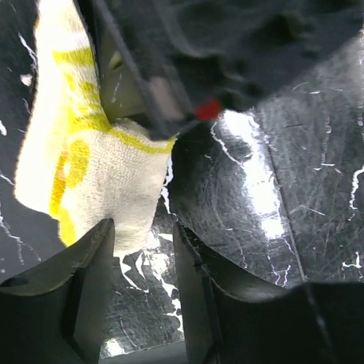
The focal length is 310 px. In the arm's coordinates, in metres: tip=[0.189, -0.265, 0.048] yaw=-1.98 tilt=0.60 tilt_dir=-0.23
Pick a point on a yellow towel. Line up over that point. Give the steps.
Yellow towel: pixel (91, 166)
Where the gripper would land: (146, 219)
Gap right in the image: about -0.025 m
Gap up in the image: about 0.032 m
Image right, in the arm's axes = (cos(yaw), sin(yaw)) = (cos(-1.98), sin(-1.98)) = (-0.398, -0.917)
Image up, in the arm's axes = (-sin(yaw), cos(yaw)) = (0.917, -0.398)
Move = gap right * image right + gap up * image up = -0.025 * (-0.398, -0.917) + 0.032 * (0.917, -0.398) = (0.039, 0.010) m
Target = tip + move = (0.189, -0.265) + (0.039, 0.010) = (0.228, -0.255) m
Distance to move = sqrt(0.039^2 + 0.010^2) = 0.040 m
Lined up before the move (within 0.02 m)? 0.040 >= 0.02, so no
